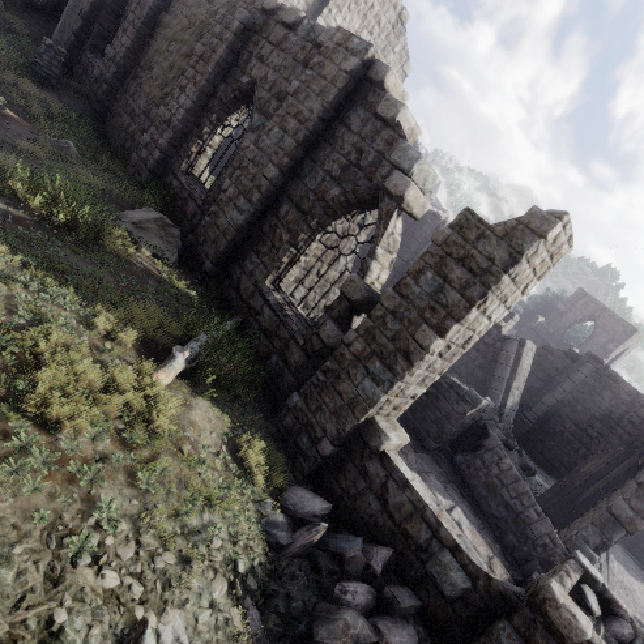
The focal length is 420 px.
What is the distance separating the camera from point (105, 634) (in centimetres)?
358

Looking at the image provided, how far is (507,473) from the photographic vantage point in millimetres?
10623

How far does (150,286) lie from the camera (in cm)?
829

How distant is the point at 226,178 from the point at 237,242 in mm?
2065

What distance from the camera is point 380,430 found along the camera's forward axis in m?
7.04

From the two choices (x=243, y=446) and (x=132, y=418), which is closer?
(x=132, y=418)

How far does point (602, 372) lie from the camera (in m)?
21.2

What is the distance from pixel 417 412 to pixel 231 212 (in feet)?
23.6

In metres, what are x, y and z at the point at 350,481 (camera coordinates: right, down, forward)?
(0.52, 2.85, 7.23)

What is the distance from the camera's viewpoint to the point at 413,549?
20.8 feet

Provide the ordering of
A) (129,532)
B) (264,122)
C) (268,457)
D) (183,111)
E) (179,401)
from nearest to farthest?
(129,532) → (179,401) → (268,457) → (264,122) → (183,111)

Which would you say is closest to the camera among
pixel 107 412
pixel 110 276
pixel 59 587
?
pixel 59 587

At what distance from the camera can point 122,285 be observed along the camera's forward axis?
755 centimetres

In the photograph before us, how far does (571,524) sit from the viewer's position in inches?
486

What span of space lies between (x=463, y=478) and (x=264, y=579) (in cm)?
809

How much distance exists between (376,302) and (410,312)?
1250mm

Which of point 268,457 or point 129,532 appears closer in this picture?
point 129,532

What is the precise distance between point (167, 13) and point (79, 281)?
12610 mm

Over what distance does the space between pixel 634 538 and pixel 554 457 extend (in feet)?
35.4

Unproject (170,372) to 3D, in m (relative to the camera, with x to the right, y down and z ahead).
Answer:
(-2.25, 0.78, 6.24)

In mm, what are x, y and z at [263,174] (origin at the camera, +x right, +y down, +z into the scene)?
(-1298, -3263, 9647)

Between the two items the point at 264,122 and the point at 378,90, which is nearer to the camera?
the point at 378,90

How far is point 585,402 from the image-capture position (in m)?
21.5
